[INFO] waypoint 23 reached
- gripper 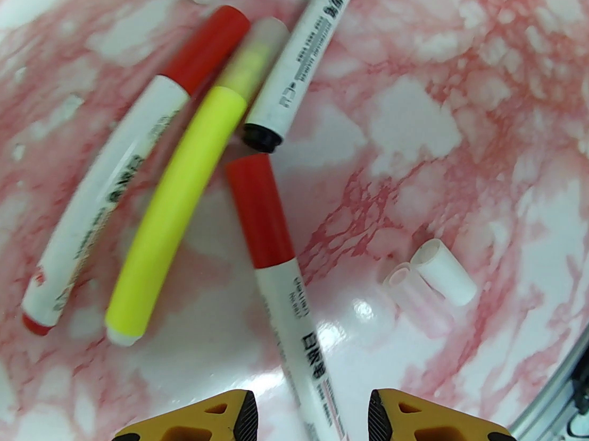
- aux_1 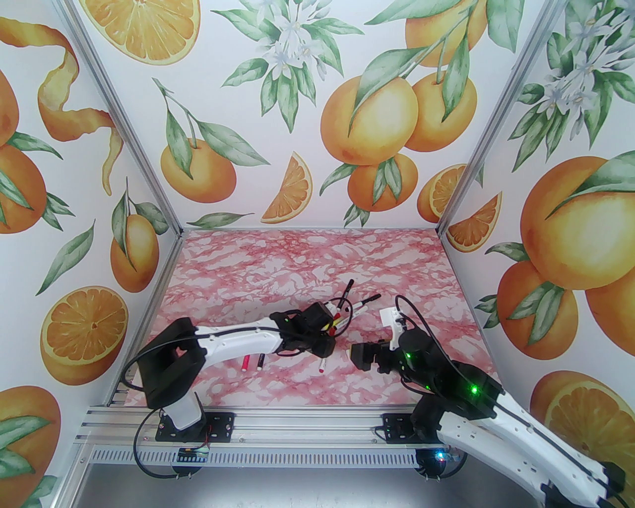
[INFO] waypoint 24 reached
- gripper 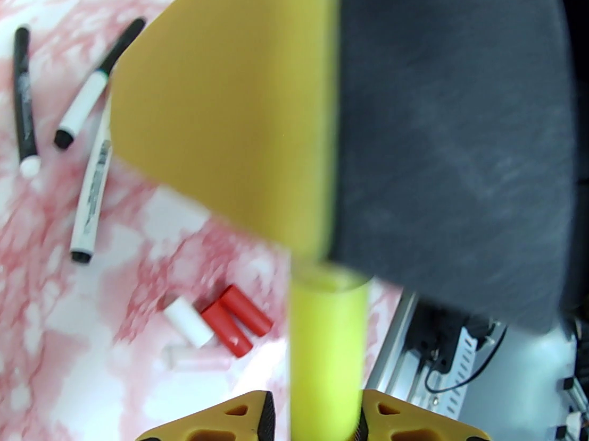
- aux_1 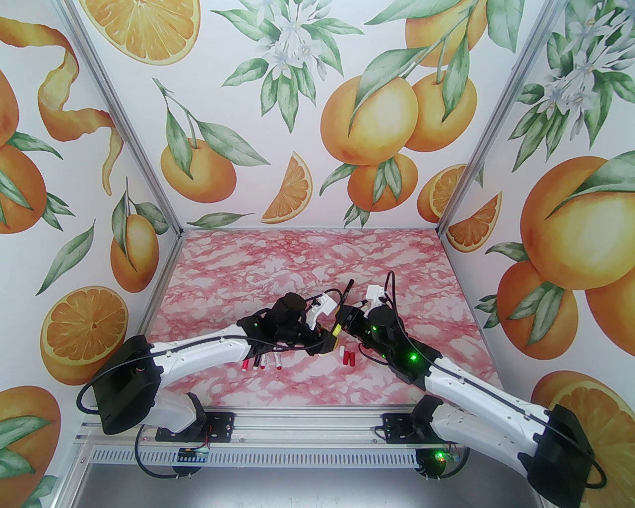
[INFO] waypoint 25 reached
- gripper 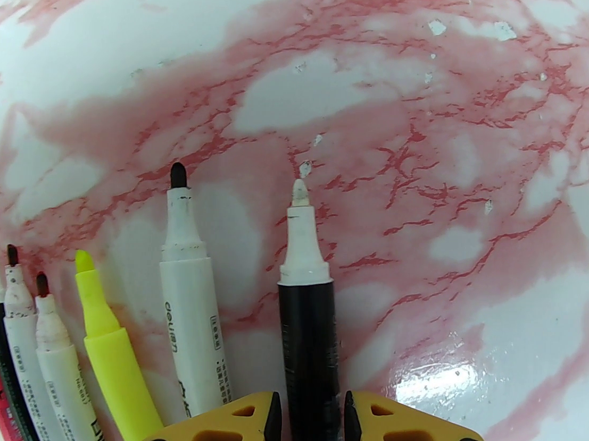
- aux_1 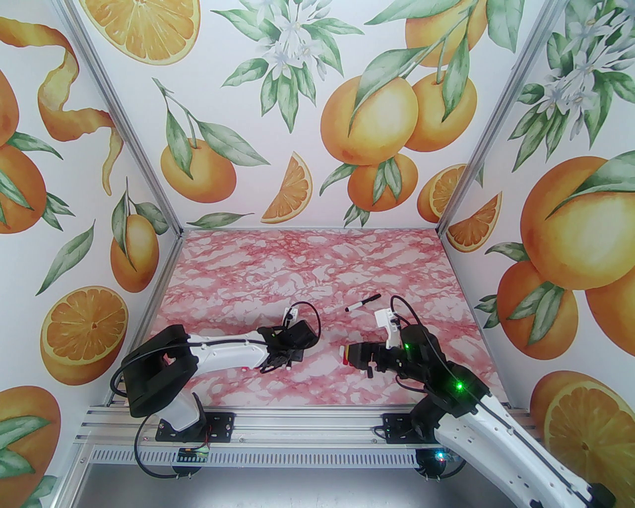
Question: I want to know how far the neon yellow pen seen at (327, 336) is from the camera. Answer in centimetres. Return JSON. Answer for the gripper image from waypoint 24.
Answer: {"result_cm": 7.4}

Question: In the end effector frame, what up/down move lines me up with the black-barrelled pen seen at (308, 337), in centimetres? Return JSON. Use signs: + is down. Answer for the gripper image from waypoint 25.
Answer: {"down_cm": -1.9}

